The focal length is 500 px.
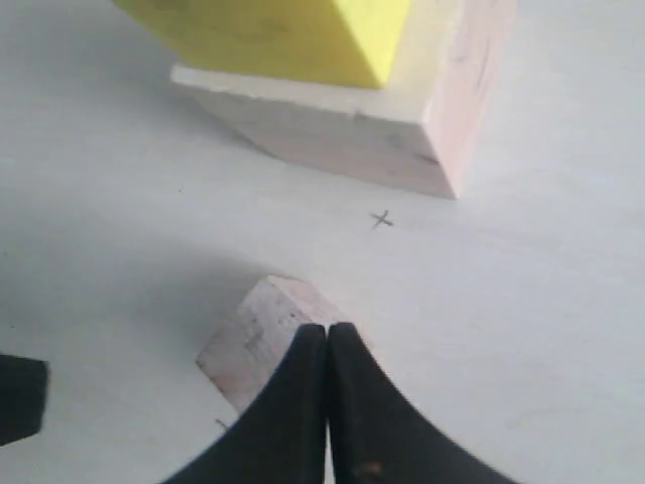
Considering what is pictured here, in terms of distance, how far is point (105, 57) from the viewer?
0.27 meters

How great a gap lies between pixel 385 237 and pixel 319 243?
0.092ft

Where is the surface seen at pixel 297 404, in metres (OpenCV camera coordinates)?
(-0.004, 0.030, 0.081)

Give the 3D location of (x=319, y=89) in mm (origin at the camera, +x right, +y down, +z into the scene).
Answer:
(0, -34, 127)

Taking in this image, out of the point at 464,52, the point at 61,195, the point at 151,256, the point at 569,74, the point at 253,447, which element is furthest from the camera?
the point at 61,195

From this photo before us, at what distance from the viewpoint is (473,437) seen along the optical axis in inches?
6.76

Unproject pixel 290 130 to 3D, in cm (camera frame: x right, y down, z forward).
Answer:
(-1.0, -2.9, 15.9)

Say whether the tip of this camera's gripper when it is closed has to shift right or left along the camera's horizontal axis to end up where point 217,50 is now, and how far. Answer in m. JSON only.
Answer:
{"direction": "left", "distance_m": 0.028}

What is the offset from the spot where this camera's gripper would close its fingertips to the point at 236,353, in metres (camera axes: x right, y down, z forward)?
(-0.029, 0.009, 0.041)

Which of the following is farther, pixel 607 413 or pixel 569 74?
pixel 569 74

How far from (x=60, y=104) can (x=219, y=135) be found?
109 millimetres

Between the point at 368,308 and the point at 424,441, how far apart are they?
12.3 centimetres

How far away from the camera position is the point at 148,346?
228mm

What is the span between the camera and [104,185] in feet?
0.84

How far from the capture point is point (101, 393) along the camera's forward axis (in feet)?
0.76

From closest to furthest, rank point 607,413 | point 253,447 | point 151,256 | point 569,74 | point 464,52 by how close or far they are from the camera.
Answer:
point 253,447 → point 464,52 → point 607,413 → point 569,74 → point 151,256

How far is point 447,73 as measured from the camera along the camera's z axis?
123 mm

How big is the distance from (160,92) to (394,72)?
16.8cm

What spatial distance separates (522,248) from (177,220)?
0.15m

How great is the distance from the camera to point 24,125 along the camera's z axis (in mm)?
286

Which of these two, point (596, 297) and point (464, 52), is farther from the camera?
point (596, 297)

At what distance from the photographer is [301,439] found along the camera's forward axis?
0.07 metres

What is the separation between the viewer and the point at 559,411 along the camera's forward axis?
0.16 meters

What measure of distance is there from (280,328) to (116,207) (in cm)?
13.6

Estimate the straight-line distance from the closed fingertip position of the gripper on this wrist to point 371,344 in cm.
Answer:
7.3

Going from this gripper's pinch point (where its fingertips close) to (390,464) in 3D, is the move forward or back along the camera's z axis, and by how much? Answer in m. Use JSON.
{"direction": "back", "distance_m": 0.056}

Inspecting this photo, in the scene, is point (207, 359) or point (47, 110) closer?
point (207, 359)
